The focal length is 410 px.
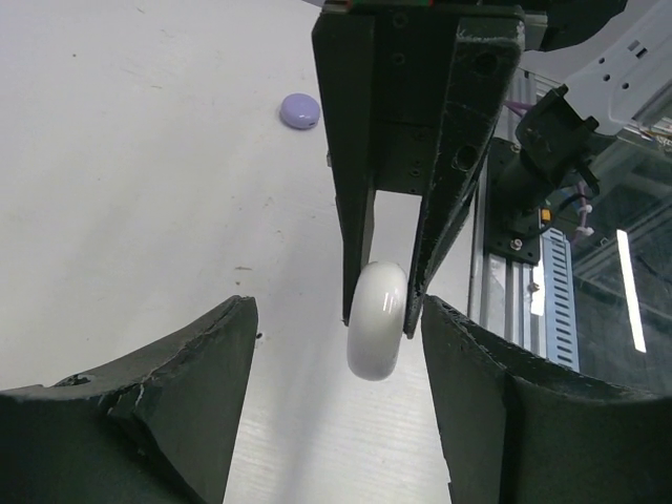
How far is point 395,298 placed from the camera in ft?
0.531

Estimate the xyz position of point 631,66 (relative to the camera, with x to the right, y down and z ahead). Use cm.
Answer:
(26.3, -16.9, 36.3)

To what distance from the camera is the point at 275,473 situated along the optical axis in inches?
12.61

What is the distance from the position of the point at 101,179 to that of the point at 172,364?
0.399 metres

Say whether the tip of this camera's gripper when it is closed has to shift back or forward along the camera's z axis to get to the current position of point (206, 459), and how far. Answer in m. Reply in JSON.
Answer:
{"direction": "back", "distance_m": 0.051}

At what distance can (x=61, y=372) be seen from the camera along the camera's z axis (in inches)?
12.61

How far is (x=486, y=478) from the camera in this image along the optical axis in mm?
82

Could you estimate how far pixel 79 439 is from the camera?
0.053 meters

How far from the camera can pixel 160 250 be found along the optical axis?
1.277ft

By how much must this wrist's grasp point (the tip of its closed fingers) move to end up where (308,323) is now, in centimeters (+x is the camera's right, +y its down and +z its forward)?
(-2.7, 4.6, 23.8)

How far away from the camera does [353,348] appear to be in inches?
6.35

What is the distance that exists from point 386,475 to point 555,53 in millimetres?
696

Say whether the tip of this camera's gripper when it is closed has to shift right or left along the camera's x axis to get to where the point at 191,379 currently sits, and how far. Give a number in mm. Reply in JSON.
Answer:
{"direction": "left", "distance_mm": 32}

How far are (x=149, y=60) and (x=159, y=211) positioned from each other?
231mm

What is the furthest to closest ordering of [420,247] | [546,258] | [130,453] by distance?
[546,258], [420,247], [130,453]

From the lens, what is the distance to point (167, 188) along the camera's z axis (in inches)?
16.71

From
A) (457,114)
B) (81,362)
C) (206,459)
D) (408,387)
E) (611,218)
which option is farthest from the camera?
(611,218)

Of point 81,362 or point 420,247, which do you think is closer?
point 420,247

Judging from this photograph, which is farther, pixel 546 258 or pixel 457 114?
pixel 546 258

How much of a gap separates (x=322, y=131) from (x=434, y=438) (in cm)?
36.7

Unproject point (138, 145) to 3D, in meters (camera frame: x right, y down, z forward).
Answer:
(-0.215, -0.120, 0.443)

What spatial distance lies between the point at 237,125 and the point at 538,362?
0.469 meters

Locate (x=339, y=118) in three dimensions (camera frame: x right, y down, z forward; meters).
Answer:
(0.001, -0.053, 0.158)

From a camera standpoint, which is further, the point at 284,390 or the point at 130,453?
the point at 284,390

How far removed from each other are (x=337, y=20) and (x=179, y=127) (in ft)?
1.250

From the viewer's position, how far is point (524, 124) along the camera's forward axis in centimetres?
44.7

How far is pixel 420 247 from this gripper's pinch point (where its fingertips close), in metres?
0.045
